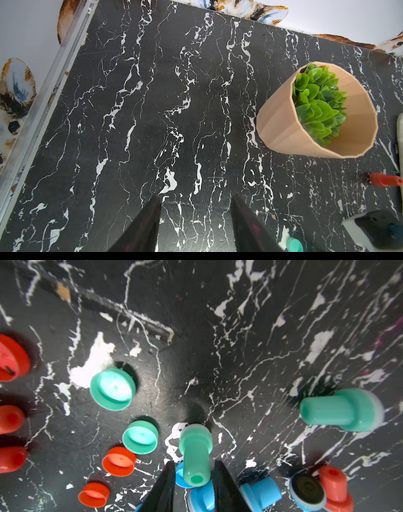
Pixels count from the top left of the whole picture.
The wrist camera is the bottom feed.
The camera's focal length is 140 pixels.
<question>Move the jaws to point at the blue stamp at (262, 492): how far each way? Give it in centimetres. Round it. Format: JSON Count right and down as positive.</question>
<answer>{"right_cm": 6, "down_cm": 5}</answer>
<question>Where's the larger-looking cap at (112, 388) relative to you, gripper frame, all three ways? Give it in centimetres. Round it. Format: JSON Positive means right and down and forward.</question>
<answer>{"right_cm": -6, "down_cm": -4, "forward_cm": 2}</answer>
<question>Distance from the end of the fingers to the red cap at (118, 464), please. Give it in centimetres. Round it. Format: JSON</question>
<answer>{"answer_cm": 8}</answer>
